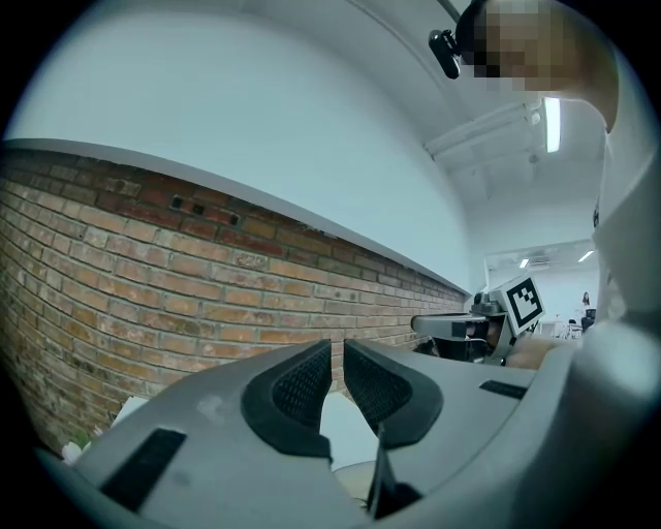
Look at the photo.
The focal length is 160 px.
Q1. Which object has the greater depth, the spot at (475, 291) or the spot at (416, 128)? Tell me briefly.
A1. The spot at (475, 291), by depth.

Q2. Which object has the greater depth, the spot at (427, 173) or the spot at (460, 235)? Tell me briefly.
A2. The spot at (460, 235), by depth.

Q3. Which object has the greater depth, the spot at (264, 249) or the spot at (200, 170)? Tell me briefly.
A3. The spot at (264, 249), by depth.

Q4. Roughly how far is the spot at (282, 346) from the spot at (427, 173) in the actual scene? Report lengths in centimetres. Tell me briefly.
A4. Roughly 161.9 centimeters.

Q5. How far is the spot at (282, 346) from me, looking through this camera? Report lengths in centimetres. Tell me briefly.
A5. Looks like 49.1 centimeters.

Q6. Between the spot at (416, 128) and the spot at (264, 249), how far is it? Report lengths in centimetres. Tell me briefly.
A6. About 198.0 centimeters.

